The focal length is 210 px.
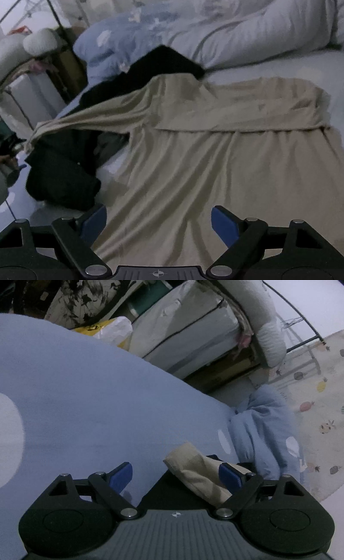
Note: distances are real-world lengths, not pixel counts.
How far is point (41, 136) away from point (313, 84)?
0.816 m

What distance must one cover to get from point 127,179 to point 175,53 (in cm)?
50.6

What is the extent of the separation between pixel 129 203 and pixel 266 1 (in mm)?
955

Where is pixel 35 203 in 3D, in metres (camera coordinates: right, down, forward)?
(-0.385, 0.174, 0.484)

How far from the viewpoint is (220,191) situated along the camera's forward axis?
347mm

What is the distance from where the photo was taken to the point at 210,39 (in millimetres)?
694

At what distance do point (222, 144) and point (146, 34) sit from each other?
24.56 inches

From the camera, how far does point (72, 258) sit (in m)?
0.056

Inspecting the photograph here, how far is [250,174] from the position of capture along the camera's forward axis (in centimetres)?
35.1

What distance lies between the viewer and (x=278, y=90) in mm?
510

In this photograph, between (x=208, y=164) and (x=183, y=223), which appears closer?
(x=183, y=223)

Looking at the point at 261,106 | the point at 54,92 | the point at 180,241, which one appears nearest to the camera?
the point at 180,241

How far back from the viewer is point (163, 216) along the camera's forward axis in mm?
344

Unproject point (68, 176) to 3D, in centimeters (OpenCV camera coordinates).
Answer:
(-23.1, 7.9, 42.5)

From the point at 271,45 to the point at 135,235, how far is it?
713 millimetres

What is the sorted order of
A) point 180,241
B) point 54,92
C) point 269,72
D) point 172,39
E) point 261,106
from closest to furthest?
point 180,241, point 261,106, point 269,72, point 172,39, point 54,92

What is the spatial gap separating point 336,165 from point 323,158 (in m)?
0.029

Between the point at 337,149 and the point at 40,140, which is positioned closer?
the point at 337,149

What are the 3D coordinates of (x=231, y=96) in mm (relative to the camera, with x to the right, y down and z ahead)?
(162, -121, 555)

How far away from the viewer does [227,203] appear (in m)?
0.325

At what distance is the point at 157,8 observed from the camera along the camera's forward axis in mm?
866

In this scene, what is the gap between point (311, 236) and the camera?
68 millimetres

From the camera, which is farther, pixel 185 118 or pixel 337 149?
pixel 185 118
